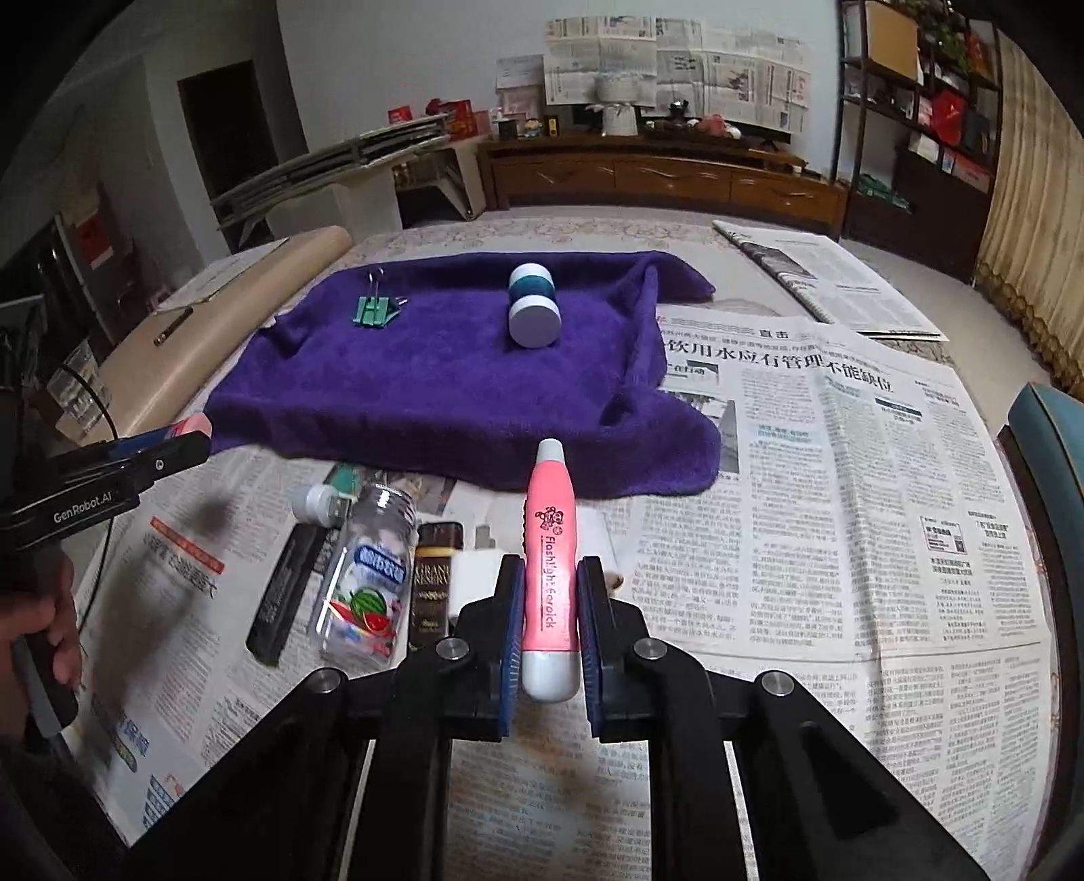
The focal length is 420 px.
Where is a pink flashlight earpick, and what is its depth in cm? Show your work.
Position in the image: (551, 563)
Edges: (525, 570), (576, 570)
Size in pixels = 576 - 525 = 51 px
Physical size ~ 1.5 cm
Distance = focal length * physical size / size in pixels = 420 * 1.5 / 51 = 12.4 cm
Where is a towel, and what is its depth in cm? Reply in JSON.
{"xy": [441, 394], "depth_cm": 26.6}
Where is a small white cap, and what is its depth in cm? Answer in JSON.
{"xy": [316, 502], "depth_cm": 19.7}
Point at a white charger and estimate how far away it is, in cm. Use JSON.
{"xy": [475, 577], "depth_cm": 15.8}
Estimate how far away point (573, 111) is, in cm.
153.6
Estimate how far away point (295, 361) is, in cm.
32.8
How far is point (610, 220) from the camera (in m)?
0.48
